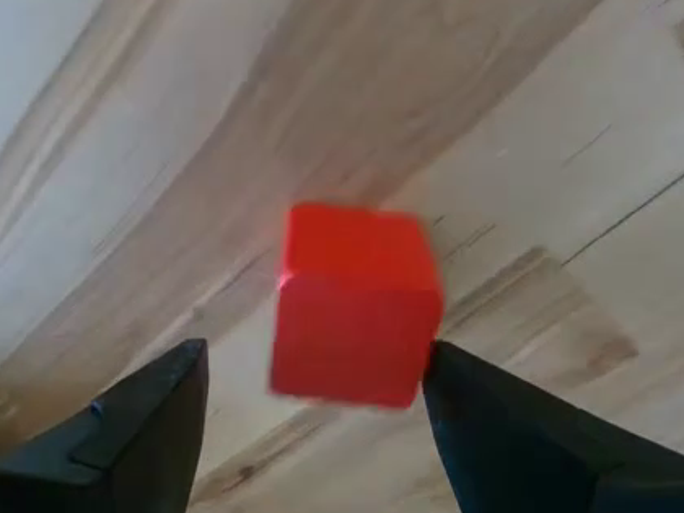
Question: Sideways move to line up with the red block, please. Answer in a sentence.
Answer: Seen from the wrist camera, the red block is offset from the fingertips by 4 mm right.

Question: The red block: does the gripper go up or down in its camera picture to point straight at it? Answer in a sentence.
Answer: For pointing at the red block, the required shift in the wrist image is up.

